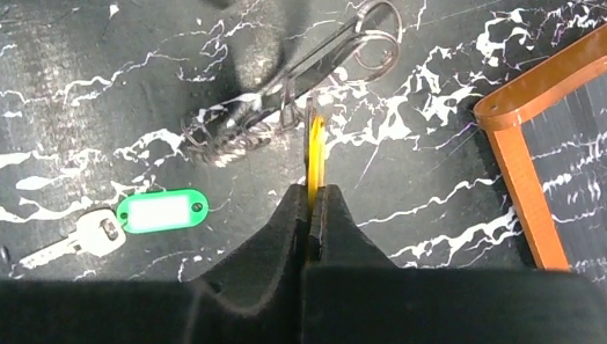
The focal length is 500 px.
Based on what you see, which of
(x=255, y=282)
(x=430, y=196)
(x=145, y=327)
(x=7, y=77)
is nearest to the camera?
(x=145, y=327)

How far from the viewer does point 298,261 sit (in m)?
0.09

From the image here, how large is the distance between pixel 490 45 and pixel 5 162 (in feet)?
0.95

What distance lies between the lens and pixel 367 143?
1.030 ft

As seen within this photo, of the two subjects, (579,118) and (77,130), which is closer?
(77,130)

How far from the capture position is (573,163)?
0.36 m

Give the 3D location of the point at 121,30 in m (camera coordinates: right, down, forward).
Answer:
(-0.095, -0.074, 0.263)

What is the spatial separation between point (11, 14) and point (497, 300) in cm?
28.0

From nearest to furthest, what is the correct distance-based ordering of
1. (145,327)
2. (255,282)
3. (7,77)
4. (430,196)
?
(145,327) → (255,282) → (7,77) → (430,196)

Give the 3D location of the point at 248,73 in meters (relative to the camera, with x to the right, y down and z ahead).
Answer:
(-0.031, -0.056, 0.285)

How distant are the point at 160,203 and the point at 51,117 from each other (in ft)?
0.23

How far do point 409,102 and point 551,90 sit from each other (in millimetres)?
86

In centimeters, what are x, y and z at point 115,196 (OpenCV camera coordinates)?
(-10.2, 1.3, 28.4)

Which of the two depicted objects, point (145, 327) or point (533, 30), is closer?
point (145, 327)

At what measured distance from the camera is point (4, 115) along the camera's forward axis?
0.854 feet

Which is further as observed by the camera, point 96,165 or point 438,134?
point 438,134

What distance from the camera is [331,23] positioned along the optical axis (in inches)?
11.40

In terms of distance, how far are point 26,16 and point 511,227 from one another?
32.9 cm

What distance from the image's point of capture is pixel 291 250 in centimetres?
9.3

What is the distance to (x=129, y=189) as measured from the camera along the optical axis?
0.28m

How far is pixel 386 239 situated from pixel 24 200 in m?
0.21

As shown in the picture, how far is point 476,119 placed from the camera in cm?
32.9

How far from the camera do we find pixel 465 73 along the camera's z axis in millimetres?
319
